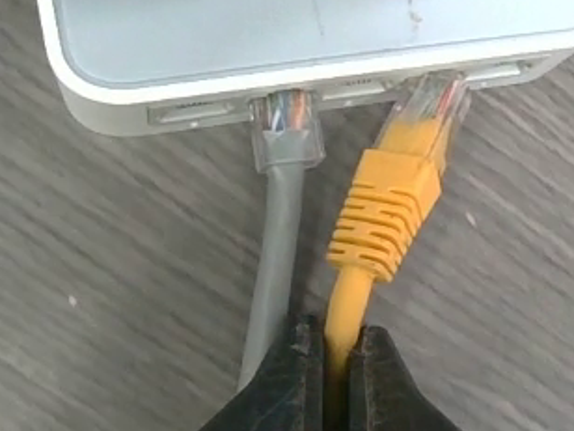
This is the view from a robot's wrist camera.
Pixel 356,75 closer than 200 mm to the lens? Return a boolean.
True

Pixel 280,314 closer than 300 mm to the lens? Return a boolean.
True

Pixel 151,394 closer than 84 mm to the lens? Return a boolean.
False

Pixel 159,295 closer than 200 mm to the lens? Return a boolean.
True

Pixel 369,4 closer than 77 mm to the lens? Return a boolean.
False

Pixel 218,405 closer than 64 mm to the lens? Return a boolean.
False

